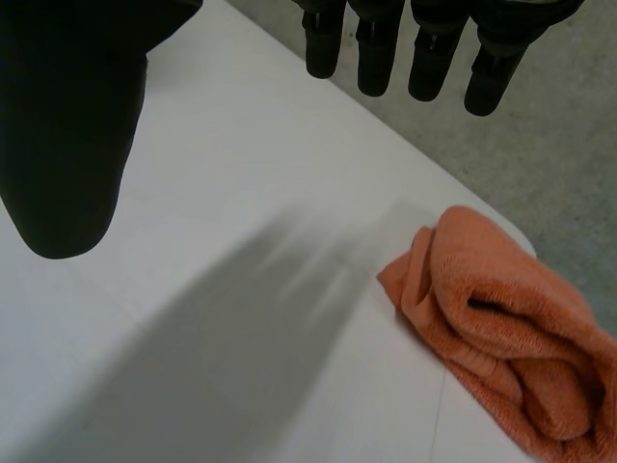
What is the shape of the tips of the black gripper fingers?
The tips of the gripper fingers are rounded.
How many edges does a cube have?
A cube has twelve edges.
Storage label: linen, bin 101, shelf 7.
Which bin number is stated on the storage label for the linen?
The label states bin 101.
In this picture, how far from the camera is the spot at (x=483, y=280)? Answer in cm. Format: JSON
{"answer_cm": 27.1}
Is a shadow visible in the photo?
Yes, a shadow is visible.
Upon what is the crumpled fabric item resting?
A white table
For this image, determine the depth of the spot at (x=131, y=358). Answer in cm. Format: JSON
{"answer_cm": 18.7}
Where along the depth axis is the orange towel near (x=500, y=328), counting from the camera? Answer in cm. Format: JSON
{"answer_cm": 27.0}
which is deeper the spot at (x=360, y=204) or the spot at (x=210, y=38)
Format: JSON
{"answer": "spot at (x=210, y=38)"}
